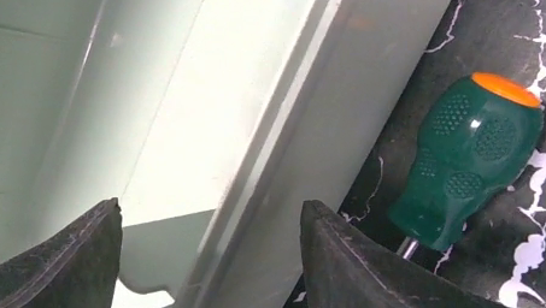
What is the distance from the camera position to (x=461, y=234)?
0.633 feet

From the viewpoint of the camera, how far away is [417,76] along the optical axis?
8.24 inches

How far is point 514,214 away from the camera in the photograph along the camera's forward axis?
0.634 feet

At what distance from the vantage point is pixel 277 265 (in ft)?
0.60

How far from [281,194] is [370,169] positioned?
7.3cm

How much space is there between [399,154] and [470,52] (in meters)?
0.05

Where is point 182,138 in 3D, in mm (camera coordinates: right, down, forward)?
(-49, -8, 277)

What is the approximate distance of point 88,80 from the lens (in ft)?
0.91

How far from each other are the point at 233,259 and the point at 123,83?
0.16 metres

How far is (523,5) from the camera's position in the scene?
18.9 cm

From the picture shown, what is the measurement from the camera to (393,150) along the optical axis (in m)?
0.21

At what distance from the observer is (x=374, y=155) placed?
219mm

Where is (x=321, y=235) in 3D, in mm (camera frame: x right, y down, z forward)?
(10, 18, 119)

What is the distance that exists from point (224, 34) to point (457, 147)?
0.13 metres

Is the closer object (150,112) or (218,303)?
(218,303)

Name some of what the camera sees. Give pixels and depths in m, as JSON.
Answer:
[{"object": "screwdriver", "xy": [465, 165], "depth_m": 0.172}]

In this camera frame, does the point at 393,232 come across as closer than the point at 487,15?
No

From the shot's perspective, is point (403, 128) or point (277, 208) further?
point (403, 128)
